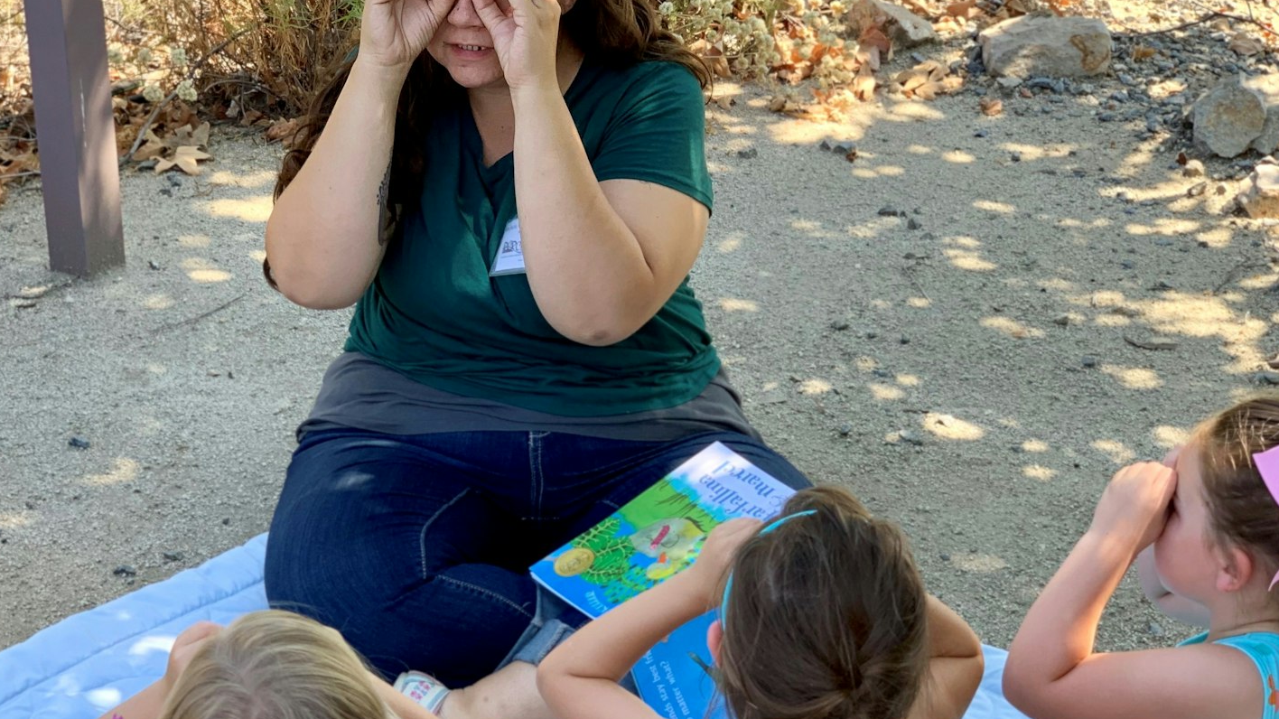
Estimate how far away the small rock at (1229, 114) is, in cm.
546.1
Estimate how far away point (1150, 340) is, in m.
4.508
